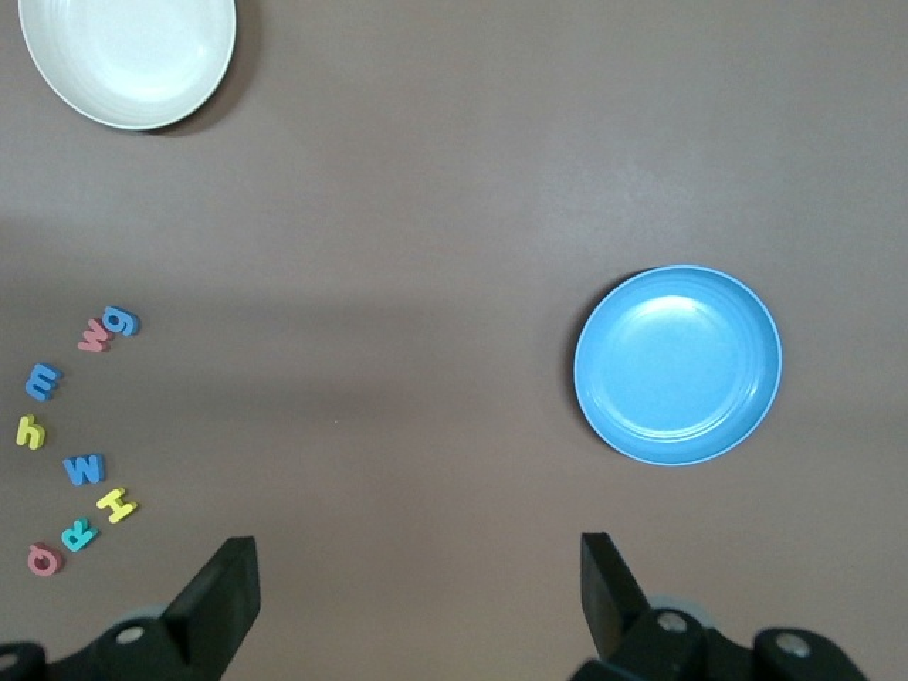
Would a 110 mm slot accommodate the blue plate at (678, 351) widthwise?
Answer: no
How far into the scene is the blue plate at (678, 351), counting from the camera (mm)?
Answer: 538 mm
